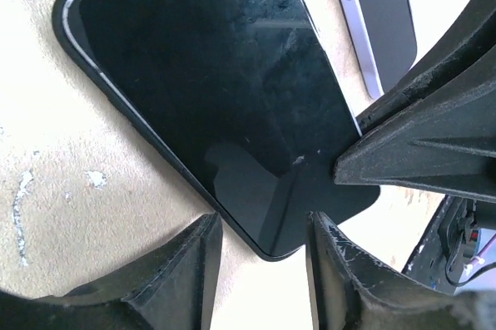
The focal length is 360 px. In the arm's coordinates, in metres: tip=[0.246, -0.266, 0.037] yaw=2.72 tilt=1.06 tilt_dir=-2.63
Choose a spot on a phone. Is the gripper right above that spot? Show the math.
Phone: pixel (186, 32)
Where the gripper would land: (238, 215)
Offset right in the image ≈ -0.036 m
Offset up in the image ≈ 0.070 m
Image right, in the arm's axes = (cos(yaw), sin(yaw)) = (cos(2.72), sin(2.72)) = (-0.912, 0.409)
Image up, in the arm's axes = (-sin(yaw), cos(yaw)) = (-0.409, -0.912)
Move = offset right × image right + offset up × image up = -0.036 × (-0.912, 0.409) + 0.070 × (-0.409, -0.912) = (0.004, -0.079) m
Goal = tip + move = (0.246, -0.266) + (0.004, -0.079) = (0.250, -0.345) m
Length of the move = √(0.004² + (-0.079)²) = 0.079 m
Lined up (within 0.02 m)? 0.079 ≥ 0.02, so no
